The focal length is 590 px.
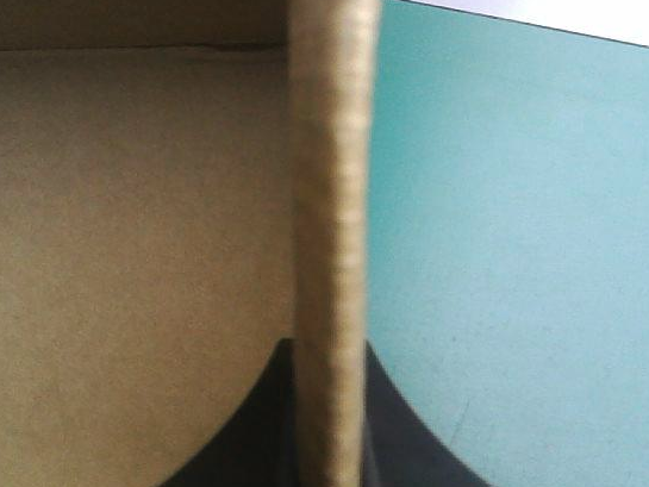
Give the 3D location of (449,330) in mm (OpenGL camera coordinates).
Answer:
(78, -54, -369)

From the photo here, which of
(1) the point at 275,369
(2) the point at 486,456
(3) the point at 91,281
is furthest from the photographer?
(2) the point at 486,456

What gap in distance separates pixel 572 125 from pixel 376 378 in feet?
1.208

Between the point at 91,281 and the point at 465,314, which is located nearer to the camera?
the point at 91,281

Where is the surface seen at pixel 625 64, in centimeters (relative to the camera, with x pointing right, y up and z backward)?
(21.6, 12.9, -42.6)

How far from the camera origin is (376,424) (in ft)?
0.287

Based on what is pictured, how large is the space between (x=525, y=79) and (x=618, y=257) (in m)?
0.147

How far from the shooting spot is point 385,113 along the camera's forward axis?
0.438m

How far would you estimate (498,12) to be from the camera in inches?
18.11

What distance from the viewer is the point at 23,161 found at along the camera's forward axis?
0.199 m

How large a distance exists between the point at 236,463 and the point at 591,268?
0.347 meters

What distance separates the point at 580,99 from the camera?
1.378 feet

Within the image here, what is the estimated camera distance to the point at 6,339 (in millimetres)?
207

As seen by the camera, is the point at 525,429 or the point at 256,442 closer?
the point at 256,442

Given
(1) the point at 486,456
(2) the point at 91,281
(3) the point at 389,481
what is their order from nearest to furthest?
1. (3) the point at 389,481
2. (2) the point at 91,281
3. (1) the point at 486,456

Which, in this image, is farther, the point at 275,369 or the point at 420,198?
the point at 420,198

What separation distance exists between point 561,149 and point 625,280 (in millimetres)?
98

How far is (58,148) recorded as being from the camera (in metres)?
0.195

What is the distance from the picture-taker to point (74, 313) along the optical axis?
201 millimetres

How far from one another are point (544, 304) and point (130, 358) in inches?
10.38

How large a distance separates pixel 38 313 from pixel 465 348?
0.247m

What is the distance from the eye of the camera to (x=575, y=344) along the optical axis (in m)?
0.357

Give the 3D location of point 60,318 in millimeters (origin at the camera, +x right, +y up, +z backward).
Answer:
(-90, -26, -202)
